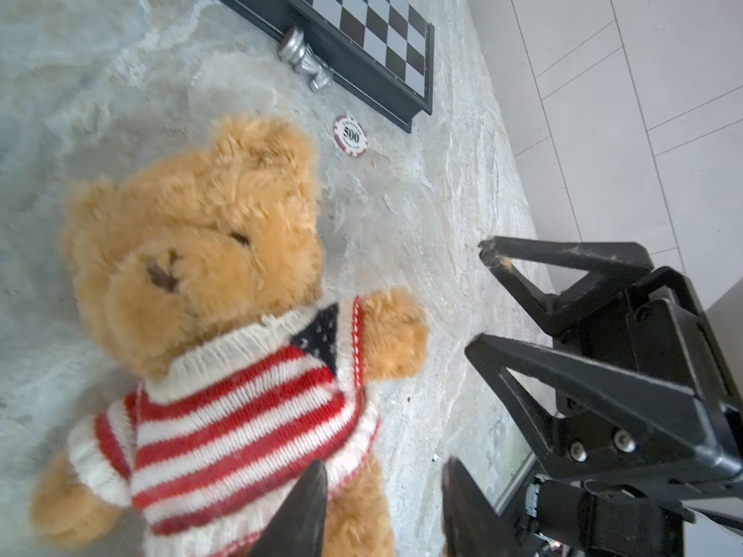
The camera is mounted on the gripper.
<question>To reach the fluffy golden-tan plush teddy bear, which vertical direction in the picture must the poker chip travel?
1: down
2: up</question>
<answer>1: down</answer>
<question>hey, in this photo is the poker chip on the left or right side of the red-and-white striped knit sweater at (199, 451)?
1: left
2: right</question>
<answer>2: right</answer>
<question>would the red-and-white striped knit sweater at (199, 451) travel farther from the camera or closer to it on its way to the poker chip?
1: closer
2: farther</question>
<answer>2: farther</answer>
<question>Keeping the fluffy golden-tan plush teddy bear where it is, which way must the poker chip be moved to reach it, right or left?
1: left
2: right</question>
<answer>1: left</answer>
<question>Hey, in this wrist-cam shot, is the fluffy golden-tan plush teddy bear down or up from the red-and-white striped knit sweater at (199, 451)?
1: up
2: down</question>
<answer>1: up</answer>
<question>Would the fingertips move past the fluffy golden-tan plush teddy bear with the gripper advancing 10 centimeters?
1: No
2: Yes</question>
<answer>2: Yes</answer>
